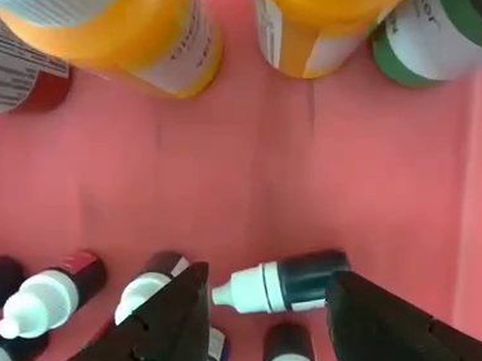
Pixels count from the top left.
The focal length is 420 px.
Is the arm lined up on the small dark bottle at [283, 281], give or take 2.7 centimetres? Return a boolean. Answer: True
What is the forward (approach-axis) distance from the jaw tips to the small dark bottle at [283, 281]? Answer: 0.9 inches.
